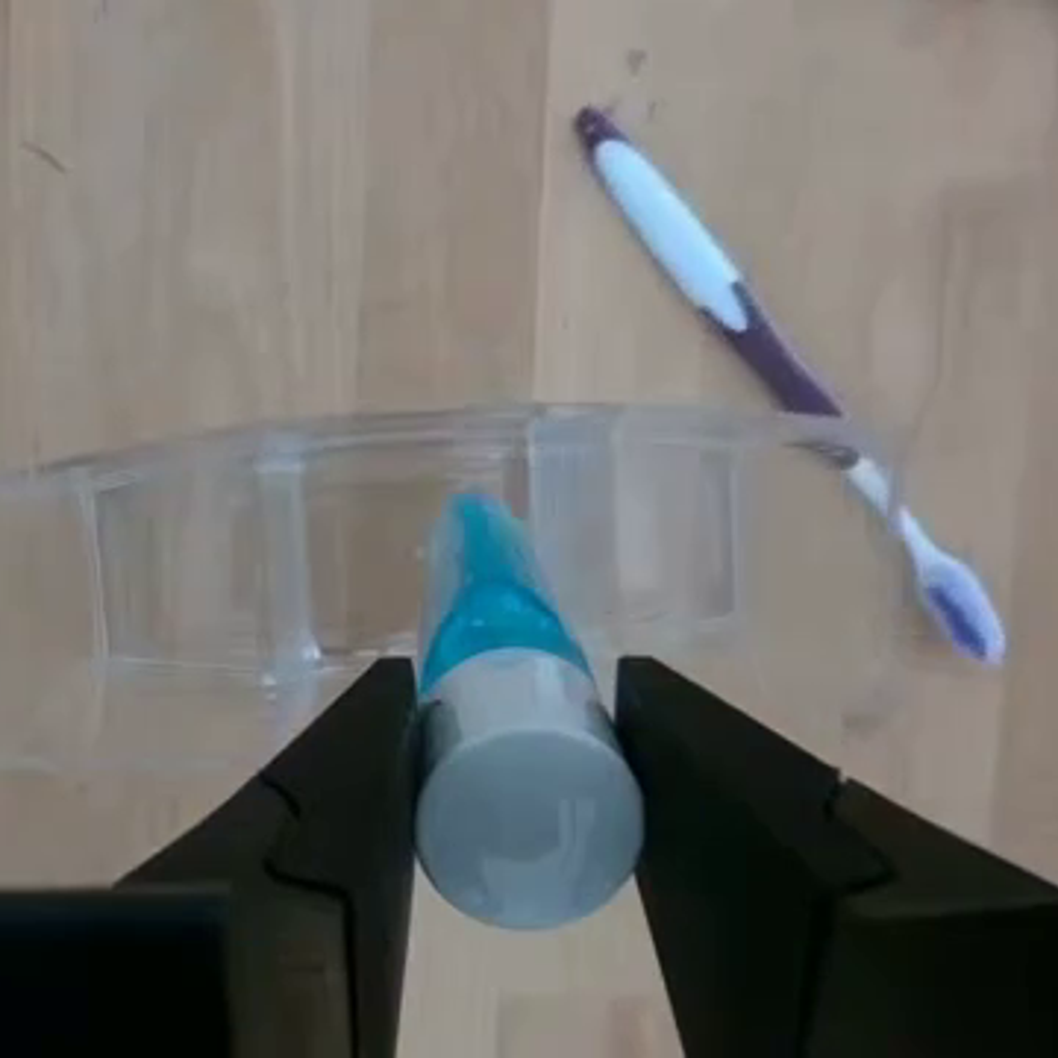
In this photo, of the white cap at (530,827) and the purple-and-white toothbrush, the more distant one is the purple-and-white toothbrush.
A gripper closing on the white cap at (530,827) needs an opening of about 2 cm.
